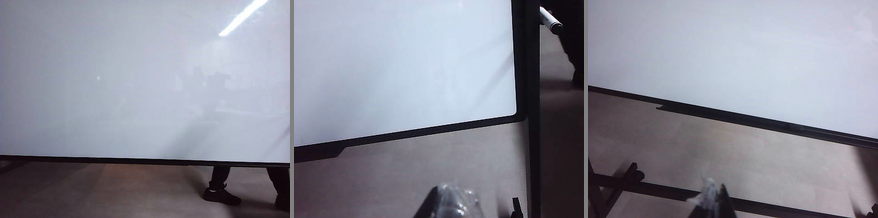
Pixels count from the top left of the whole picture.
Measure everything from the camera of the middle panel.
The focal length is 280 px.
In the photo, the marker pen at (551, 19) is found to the right of the gripper.
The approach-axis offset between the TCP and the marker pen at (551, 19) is 29.8 cm.
